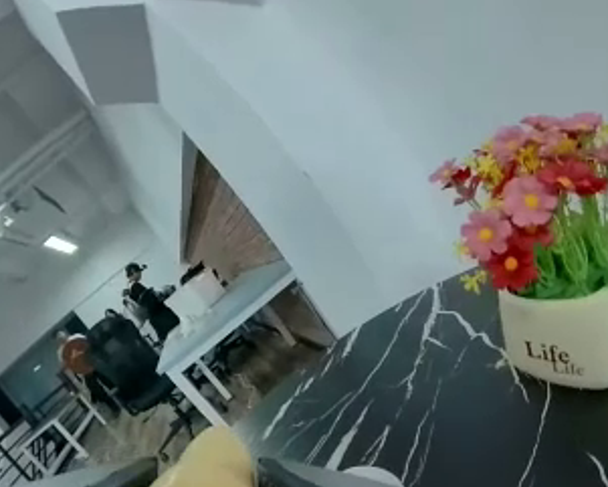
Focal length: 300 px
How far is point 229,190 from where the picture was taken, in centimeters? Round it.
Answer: 155 centimeters
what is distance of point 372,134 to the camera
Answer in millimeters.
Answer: 610 millimeters
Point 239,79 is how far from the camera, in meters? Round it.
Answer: 0.56 meters
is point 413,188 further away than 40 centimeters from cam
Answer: yes
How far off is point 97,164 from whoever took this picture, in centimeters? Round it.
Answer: 329 centimeters
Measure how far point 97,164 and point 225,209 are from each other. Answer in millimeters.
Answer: 2674 millimeters
